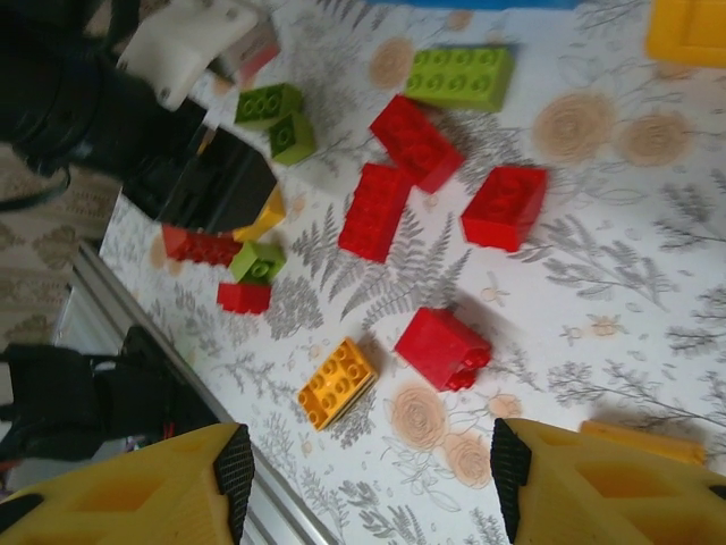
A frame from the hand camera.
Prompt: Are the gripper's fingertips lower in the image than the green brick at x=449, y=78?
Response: Yes

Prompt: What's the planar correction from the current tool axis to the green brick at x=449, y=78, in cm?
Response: 5.2 centimetres to the right, then 6.5 centimetres up

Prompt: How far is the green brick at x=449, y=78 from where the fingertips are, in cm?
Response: Around 24.1 centimetres

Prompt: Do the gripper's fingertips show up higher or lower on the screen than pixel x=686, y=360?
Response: Lower

